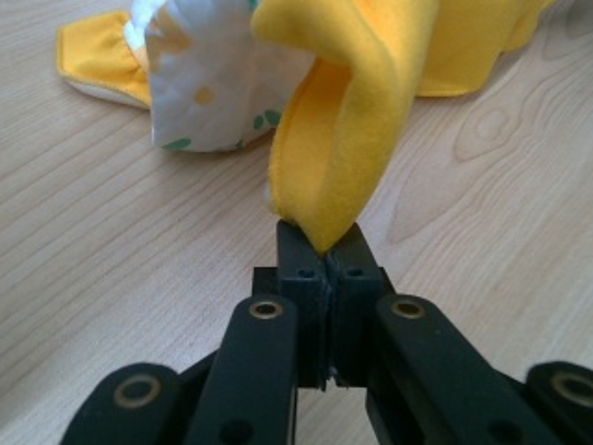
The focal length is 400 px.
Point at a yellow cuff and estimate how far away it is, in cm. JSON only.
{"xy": [99, 67], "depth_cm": 18.2}
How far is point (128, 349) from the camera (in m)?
0.137
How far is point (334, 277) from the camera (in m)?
0.083
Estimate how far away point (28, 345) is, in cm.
13.6
